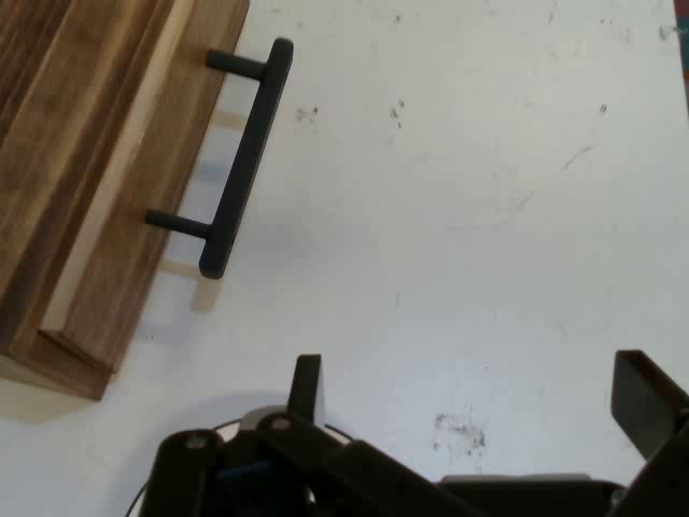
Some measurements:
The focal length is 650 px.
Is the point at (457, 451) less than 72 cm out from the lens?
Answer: Yes.
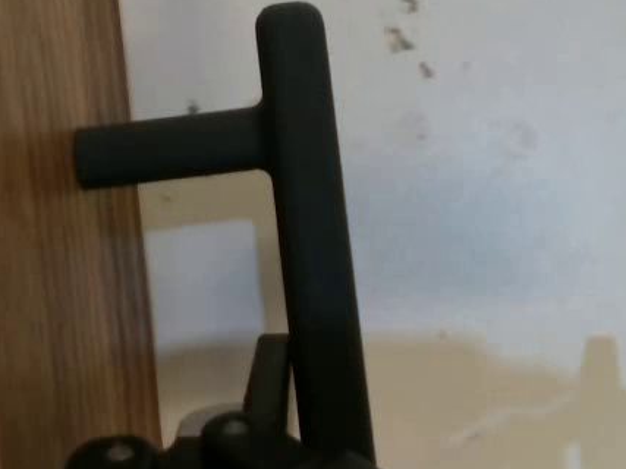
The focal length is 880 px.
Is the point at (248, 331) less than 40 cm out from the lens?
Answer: Yes.
